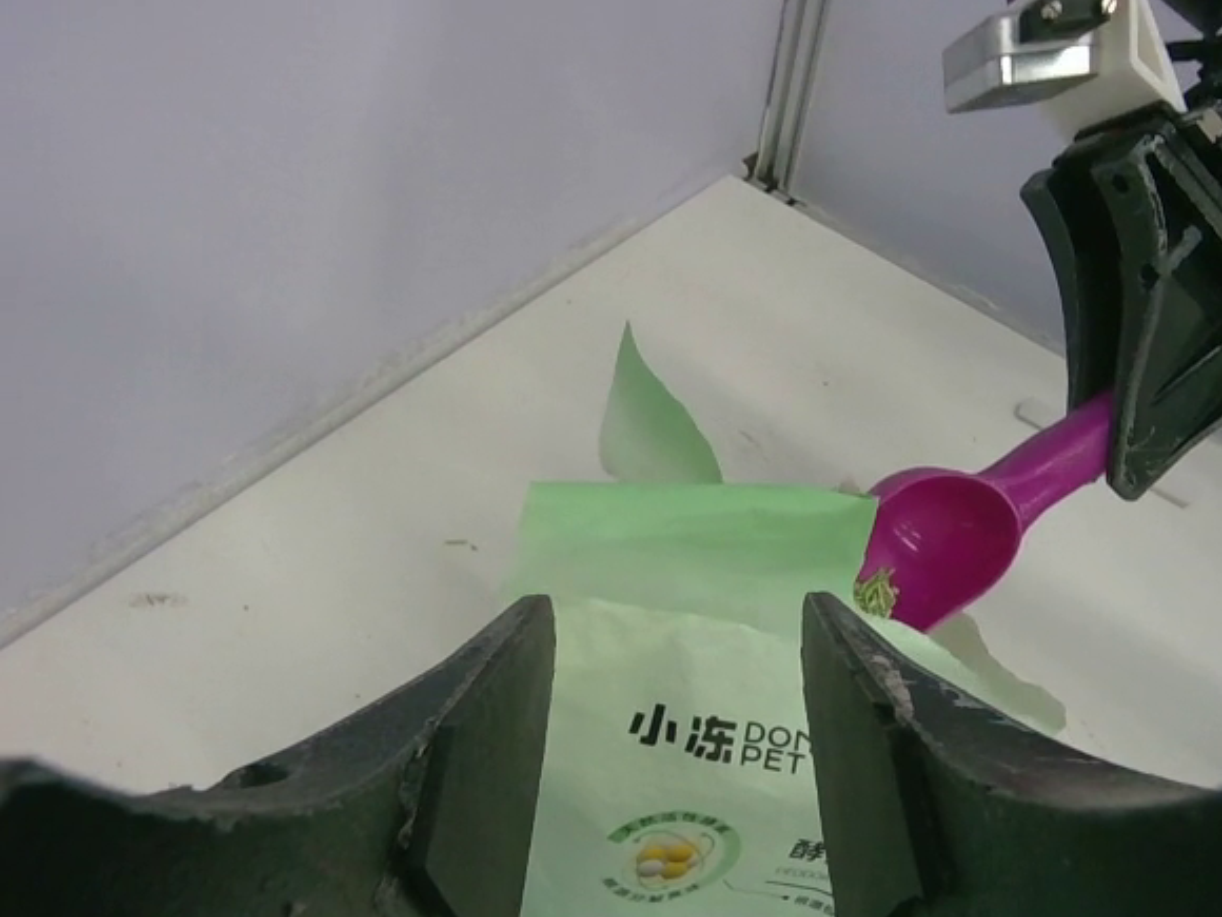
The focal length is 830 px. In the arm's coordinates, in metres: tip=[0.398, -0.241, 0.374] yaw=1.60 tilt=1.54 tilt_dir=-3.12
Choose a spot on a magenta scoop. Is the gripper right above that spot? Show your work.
Magenta scoop: at (949, 534)
Where the gripper would land: (650, 830)
Offset right in the image ≈ 0.111 m
Offset up in the image ≈ 0.105 m
Image right, in the arm's axes = (cos(yaw), sin(yaw)) = (cos(1.60), sin(1.60)) = (-0.029, 1.000)
Image up, in the arm's axes = (-sin(yaw), cos(yaw)) = (-1.000, -0.029)
Move = offset right * image right + offset up * image up = 0.111 * (-0.029, 1.000) + 0.105 * (-1.000, -0.029) = (-0.108, 0.108) m
New position = tip + move = (0.398, -0.241) + (-0.108, 0.108) = (0.290, -0.133) m
Distance to move = sqrt((-0.108)^2 + 0.108^2) = 0.153 m
Lined up (within 0.02 m)? 0.153 >= 0.02, so no
